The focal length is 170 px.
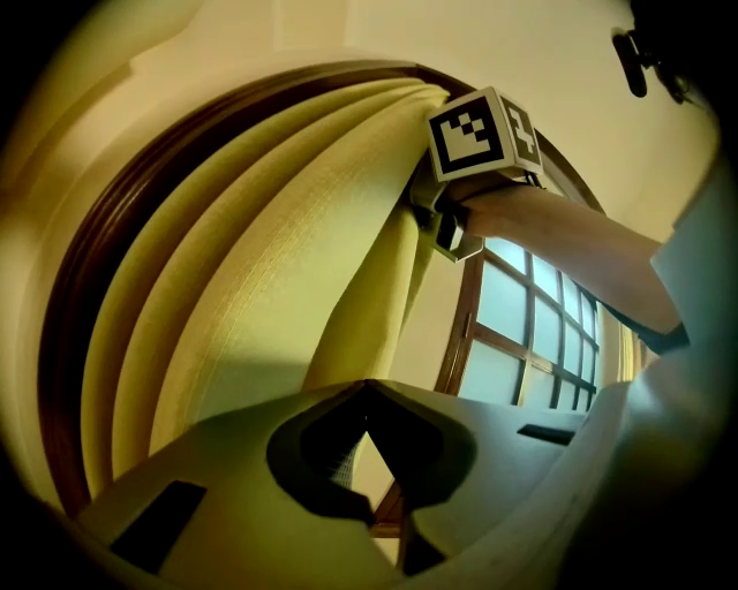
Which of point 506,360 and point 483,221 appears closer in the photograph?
point 483,221

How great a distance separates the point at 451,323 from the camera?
40.1 centimetres

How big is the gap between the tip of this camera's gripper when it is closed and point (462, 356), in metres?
0.372

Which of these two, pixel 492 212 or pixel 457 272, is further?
pixel 457 272

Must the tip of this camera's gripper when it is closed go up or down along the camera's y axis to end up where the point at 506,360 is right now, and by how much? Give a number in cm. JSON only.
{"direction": "down", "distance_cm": 14.6}

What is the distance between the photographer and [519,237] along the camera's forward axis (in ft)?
0.398

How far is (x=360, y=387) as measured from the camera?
9.2 cm

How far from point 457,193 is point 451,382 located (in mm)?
393

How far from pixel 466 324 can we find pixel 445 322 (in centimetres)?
7.0

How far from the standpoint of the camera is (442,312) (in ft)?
1.320

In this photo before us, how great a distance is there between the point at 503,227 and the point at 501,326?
0.458 meters

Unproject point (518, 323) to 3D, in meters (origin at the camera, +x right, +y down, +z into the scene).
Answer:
(0.500, 0.098, 0.468)

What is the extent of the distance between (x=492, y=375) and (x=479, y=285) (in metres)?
0.262

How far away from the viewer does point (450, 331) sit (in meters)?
0.394

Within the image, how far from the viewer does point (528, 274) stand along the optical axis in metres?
0.549

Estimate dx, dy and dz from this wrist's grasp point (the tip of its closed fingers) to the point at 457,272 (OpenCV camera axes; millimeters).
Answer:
(240, -112, 340)

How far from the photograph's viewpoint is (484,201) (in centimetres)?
12.8

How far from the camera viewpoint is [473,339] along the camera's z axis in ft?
1.367

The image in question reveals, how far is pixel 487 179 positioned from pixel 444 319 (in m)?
0.336

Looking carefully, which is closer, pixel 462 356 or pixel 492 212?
pixel 492 212

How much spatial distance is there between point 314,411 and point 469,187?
0.655 feet

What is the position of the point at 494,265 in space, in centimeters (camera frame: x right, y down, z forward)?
(43.1, -9.6, 51.4)

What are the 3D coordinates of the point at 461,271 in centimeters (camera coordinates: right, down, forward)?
(26.6, -6.4, 45.6)

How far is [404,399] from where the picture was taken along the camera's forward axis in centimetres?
7.6
